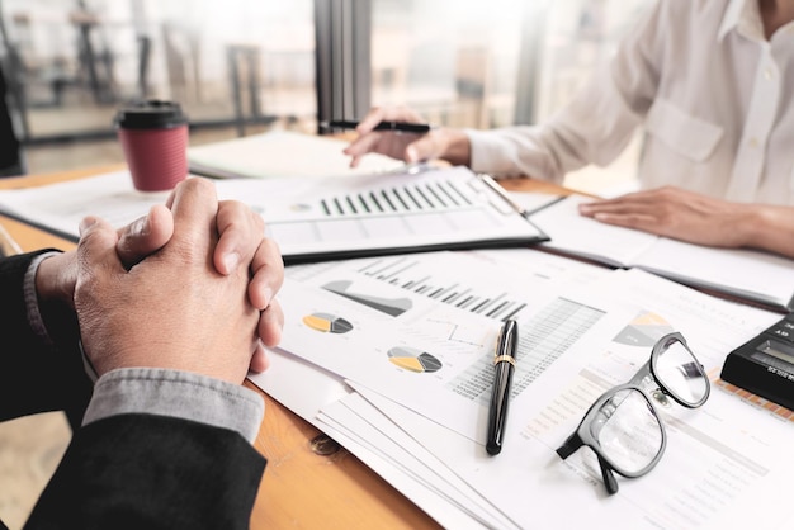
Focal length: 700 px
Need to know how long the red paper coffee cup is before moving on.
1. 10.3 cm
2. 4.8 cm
1
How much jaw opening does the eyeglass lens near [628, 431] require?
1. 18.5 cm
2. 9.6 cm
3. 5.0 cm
3
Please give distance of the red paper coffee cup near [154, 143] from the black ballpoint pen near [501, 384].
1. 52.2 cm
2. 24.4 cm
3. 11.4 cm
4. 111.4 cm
1
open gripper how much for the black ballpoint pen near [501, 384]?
1.1 cm
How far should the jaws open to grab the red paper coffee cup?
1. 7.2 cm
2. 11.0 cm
1
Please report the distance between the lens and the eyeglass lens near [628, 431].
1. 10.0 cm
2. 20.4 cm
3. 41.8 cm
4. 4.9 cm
3
